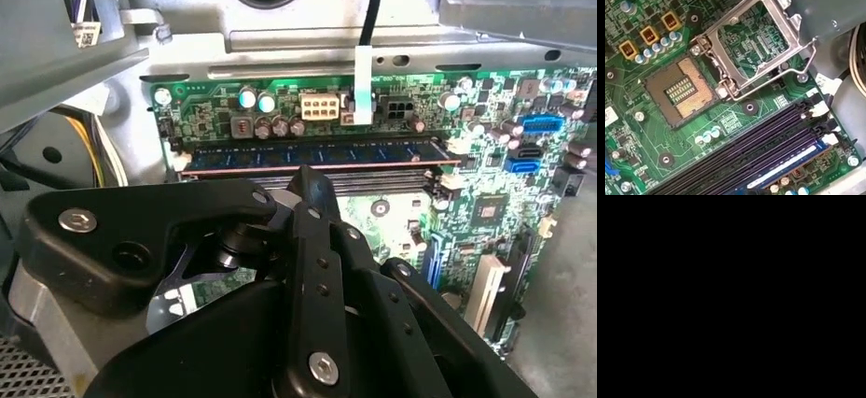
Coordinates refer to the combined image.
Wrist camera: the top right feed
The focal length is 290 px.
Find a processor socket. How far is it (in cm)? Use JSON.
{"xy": [681, 91], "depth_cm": 21.2}
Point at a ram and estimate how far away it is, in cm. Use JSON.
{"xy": [784, 166], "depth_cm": 19.5}
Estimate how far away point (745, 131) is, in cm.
21.1
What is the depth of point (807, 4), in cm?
15.6
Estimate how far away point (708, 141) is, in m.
0.208
